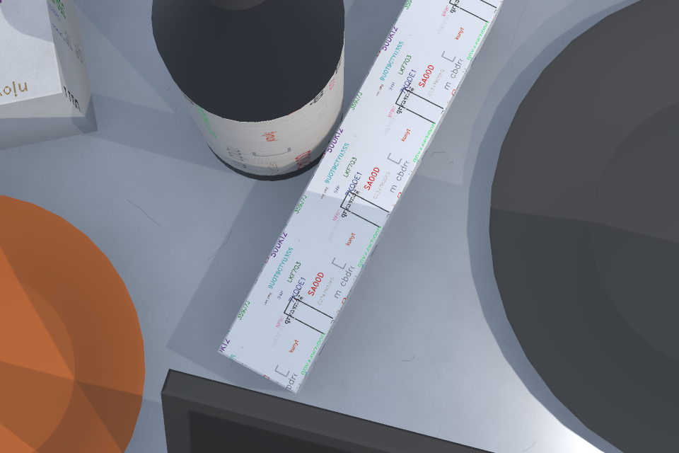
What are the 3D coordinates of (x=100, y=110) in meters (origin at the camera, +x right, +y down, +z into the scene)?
(-0.115, -0.056, 0.550)

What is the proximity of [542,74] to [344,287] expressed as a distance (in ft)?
0.465

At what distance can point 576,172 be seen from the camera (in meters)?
0.538

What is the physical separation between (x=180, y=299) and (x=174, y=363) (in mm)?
30

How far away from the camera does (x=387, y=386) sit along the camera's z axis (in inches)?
20.95

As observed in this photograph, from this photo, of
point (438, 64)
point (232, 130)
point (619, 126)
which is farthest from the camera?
point (619, 126)

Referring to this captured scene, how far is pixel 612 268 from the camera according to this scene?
1.759 ft

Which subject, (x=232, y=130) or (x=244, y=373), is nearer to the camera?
(x=232, y=130)

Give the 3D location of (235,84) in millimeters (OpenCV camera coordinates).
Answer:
(-36, -49, 395)

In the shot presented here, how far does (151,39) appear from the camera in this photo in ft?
1.822

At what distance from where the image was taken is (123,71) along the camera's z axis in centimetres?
55.3

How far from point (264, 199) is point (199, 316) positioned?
6.3cm

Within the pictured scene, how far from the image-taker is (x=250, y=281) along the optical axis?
0.539 meters

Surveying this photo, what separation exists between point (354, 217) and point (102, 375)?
0.138 metres

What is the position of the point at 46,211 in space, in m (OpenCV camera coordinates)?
(-0.134, -0.007, 0.522)

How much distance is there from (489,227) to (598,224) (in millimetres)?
55

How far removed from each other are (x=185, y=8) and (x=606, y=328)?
0.847 feet

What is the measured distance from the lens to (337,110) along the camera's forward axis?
0.493 metres

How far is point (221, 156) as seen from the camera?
1.721ft

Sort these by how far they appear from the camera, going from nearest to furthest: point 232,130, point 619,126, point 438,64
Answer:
1. point 232,130
2. point 438,64
3. point 619,126

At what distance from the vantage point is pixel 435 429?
0.529 meters

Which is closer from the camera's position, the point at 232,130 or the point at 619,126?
the point at 232,130
